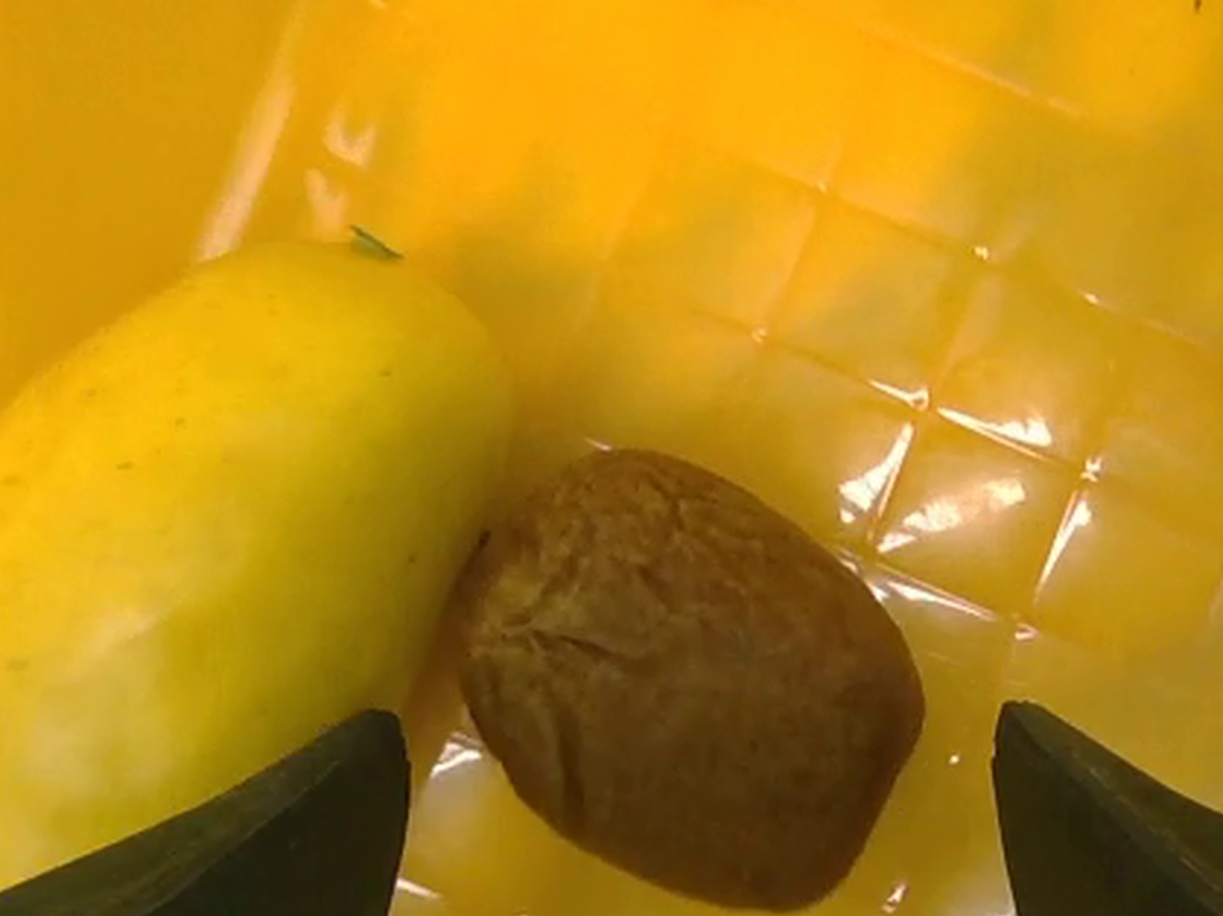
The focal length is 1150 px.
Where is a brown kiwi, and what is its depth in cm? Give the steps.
Position in the image: (693, 689)
Edges: (474, 563), (888, 793)
Span in the image = √((888 - 474)² + (793 - 563)²) = 474 px
Real span ≈ 6.2 cm
Depth = focal length · real span / span in the image = 1150 · 6.2 / 474 = 15.0 cm
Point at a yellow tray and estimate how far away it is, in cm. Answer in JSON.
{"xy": [1058, 246], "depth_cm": 18.1}
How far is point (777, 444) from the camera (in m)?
0.182
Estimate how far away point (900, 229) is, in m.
0.181
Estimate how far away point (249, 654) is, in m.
0.137
